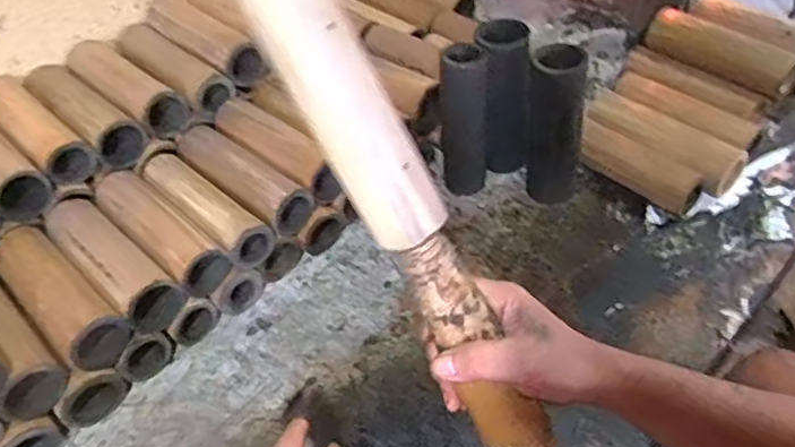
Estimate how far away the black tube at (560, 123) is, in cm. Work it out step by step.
Edges: (560, 43), (551, 204)
Real size ≈ 17.2 cm
Size in the image = √((560 - 551)² + (204 - 43)²) = 161 px
Focal length ≈ 650 px
Distance = focal length × real size / size in the image = 650 × 17.2 / 161 = 69.4 cm
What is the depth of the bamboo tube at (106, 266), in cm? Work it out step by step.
Edges: (59, 203), (171, 324)
Real size ≈ 16.4 cm
Size in the image = √((171 - 59)² + (324 - 203)²) = 165 px
Distance = focal length × real size / size in the image = 650 × 16.4 / 165 = 64.6 cm
